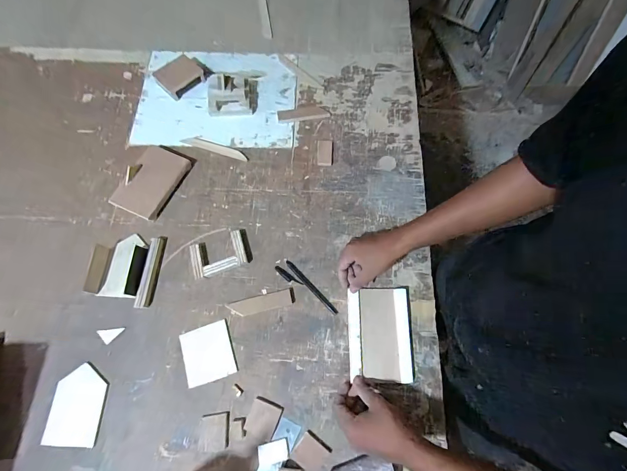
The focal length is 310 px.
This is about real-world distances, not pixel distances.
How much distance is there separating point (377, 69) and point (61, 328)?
33.71 inches

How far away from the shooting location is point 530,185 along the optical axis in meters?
0.432

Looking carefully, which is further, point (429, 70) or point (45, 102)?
point (429, 70)

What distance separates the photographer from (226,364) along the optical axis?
554 mm

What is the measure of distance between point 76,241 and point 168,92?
380 mm

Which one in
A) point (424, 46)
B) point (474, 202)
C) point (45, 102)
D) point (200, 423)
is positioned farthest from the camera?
point (424, 46)

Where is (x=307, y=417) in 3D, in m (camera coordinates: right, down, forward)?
(-0.009, 0.305, 0.528)

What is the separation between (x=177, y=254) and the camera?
61.3 cm

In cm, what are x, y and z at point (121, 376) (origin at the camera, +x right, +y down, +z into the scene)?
(-33.4, 24.5, 55.8)

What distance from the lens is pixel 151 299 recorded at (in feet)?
1.935

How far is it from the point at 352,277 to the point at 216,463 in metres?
0.373

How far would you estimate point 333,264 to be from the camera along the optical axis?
0.610 metres

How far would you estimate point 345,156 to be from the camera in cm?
68.1

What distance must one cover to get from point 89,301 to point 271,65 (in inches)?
25.11

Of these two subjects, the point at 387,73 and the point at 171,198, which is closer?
the point at 171,198

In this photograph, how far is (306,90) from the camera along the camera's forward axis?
741mm

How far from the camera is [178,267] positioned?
23.88 inches

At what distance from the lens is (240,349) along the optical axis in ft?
1.847

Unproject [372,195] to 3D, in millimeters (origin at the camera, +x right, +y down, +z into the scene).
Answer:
(125, -83, 652)

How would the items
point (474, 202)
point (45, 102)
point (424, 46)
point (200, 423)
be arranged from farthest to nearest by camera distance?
point (424, 46) > point (45, 102) > point (200, 423) > point (474, 202)

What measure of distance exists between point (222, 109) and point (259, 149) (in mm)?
125

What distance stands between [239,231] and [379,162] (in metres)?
0.332

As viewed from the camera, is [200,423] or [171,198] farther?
[171,198]
